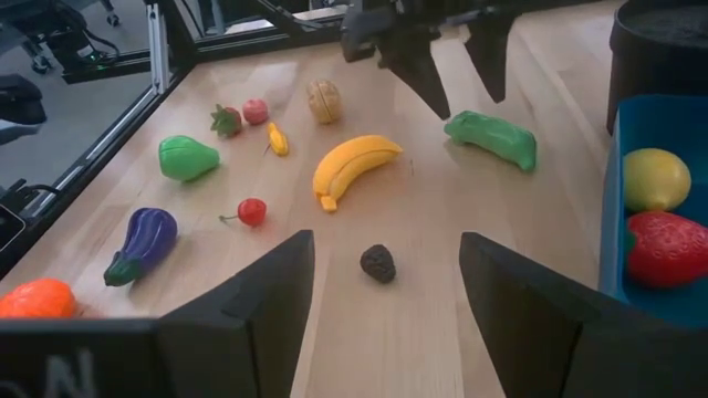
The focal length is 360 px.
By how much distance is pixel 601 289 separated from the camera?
0.677ft

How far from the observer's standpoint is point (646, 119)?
25.6 cm

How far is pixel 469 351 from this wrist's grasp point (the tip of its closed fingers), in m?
0.146

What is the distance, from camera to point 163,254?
0.317m

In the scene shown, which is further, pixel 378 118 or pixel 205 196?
pixel 378 118

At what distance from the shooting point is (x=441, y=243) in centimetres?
28.0

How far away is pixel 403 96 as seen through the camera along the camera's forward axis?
1.469 ft

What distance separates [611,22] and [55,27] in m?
0.924

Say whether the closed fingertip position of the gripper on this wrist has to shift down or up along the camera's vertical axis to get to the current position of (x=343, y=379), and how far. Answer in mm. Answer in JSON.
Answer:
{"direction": "down", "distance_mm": 94}

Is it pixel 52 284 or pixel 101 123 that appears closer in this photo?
pixel 52 284

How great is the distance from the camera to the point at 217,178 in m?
0.398

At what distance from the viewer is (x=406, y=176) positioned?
1.123ft

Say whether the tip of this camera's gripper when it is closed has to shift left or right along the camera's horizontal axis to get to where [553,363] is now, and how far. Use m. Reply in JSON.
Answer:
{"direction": "right", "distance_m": 0.027}

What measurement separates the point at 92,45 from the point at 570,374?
926 mm

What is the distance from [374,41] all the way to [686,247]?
0.242 metres

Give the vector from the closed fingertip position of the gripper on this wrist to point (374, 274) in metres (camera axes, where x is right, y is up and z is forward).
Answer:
(0.005, -0.037, 0.148)

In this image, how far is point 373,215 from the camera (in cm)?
31.5

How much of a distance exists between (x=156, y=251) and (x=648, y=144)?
1.321 feet

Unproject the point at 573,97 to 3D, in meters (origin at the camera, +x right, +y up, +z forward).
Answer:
(0.234, 0.106, 0.378)

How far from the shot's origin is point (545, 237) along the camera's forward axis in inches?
10.50

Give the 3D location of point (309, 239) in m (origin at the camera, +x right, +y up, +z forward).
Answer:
(-0.012, -0.011, 0.099)

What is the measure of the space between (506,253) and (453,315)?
0.163 metres

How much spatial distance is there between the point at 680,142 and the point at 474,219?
0.154m

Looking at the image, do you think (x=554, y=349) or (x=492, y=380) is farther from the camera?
(x=492, y=380)

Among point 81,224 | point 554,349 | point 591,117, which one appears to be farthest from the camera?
point 81,224

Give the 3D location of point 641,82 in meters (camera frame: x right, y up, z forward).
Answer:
(0.212, 0.085, 0.261)

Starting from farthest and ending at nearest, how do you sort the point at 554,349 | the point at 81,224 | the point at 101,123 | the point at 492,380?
the point at 101,123 → the point at 81,224 → the point at 492,380 → the point at 554,349
